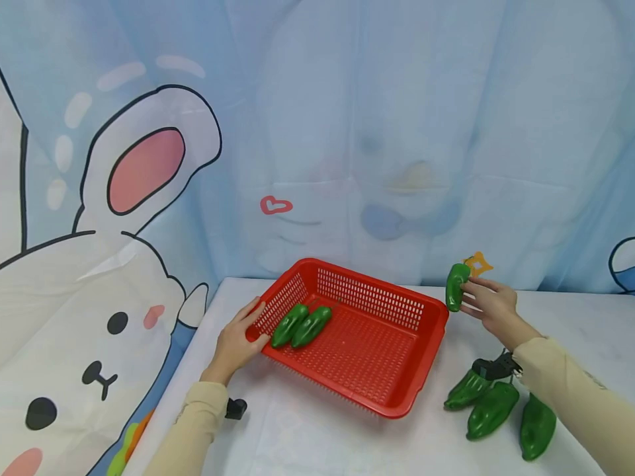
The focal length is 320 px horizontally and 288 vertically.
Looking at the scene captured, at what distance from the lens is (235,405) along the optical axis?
1.773 feet

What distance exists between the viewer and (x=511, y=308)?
1.662ft

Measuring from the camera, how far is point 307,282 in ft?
2.575

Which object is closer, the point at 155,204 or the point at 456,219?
the point at 155,204

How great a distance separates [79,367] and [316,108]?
0.553 m

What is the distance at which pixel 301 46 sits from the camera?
0.459m

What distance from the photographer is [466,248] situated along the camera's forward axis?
2.406 ft

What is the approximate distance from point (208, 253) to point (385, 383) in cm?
50.3

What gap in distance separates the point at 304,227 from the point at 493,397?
50.3 cm

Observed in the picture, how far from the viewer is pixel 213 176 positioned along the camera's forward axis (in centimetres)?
64.7

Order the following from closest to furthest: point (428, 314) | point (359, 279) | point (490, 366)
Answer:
point (490, 366) < point (428, 314) < point (359, 279)

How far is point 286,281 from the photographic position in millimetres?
727

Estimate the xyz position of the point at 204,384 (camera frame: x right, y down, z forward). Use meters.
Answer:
(-0.179, 0.258, 0.513)

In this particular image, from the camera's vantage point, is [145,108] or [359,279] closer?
[145,108]

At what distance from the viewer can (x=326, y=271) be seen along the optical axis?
29.91 inches

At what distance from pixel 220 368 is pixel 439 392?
15.79 inches

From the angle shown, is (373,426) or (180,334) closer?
(373,426)

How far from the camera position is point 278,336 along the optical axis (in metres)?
0.689

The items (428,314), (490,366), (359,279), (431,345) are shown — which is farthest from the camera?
(359,279)

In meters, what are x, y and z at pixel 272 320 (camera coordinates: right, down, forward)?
(-0.099, 0.200, 0.707)

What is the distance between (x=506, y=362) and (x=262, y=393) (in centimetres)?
43.2

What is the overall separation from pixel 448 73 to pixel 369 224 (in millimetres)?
342

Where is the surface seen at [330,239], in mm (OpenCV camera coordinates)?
(31, 5, 752)
